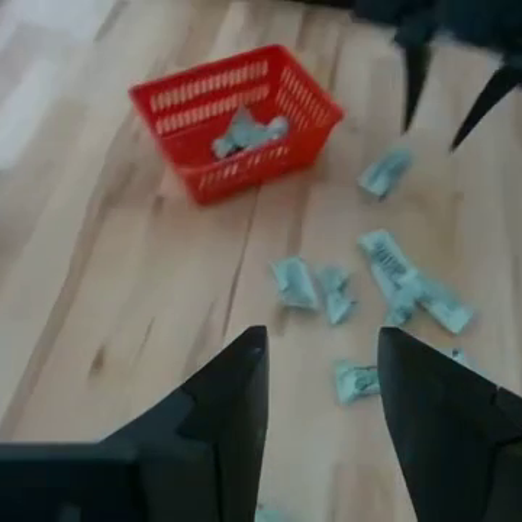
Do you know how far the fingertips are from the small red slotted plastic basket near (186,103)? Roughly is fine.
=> 15 in, roughly.
